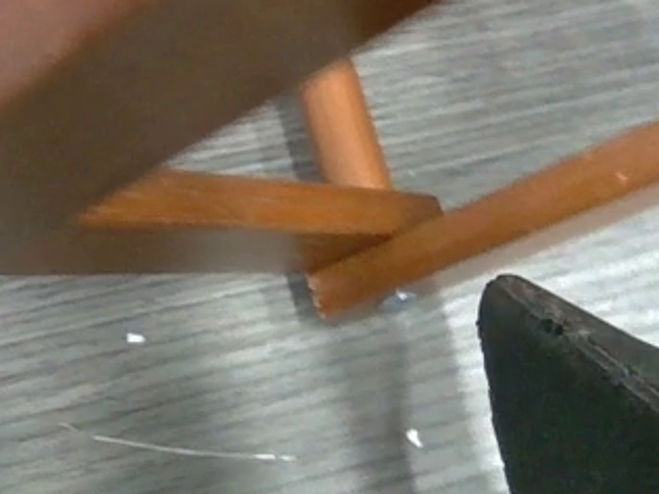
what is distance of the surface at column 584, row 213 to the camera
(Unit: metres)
0.145 metres, roughly.
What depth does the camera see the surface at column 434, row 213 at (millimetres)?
I'd estimate 167 millimetres.
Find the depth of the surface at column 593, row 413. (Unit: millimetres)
Somewhere near 110 millimetres.
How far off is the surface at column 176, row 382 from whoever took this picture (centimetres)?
Depth: 17.1 centimetres.
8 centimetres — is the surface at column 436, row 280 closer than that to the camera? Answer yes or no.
No
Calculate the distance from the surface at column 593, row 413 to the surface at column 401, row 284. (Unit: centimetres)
Close to 5.5 centimetres.
